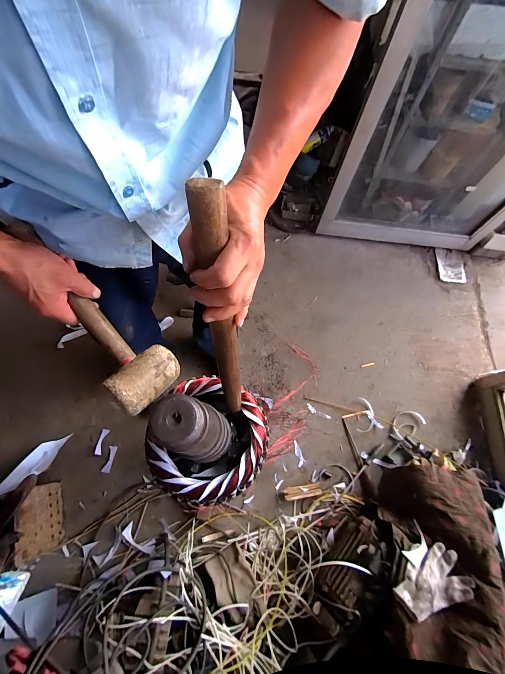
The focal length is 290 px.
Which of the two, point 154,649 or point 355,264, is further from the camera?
point 355,264

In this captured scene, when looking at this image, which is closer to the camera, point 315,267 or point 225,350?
point 225,350

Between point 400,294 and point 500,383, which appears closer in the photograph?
point 500,383

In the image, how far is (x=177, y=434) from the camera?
0.227 m

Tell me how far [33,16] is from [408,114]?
135.9 centimetres

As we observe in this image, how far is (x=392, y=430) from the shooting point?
3.683ft

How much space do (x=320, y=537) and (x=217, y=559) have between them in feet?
1.149

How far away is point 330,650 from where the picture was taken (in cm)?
78.7

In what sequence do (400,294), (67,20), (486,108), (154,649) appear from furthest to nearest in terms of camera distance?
(400,294), (486,108), (154,649), (67,20)

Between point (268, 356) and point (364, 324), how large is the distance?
0.474m

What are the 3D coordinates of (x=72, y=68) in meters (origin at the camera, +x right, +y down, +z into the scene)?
(-0.108, -0.162, 0.176)

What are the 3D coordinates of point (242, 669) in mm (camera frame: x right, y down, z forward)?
(-26, 893, 784)

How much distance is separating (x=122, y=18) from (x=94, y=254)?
33.6cm

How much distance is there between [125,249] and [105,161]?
0.219 metres

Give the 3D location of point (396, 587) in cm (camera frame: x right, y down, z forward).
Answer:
(36.8, 63.8, 74.3)

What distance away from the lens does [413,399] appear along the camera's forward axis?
1184mm

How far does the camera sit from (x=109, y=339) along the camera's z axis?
0.424m

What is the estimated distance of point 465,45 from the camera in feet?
3.151

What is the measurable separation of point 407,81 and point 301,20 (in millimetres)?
1058

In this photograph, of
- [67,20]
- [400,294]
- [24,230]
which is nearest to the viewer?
[67,20]

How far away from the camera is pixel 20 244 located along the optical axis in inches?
13.48

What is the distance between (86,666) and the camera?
2.266 ft

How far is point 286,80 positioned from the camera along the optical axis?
287 mm
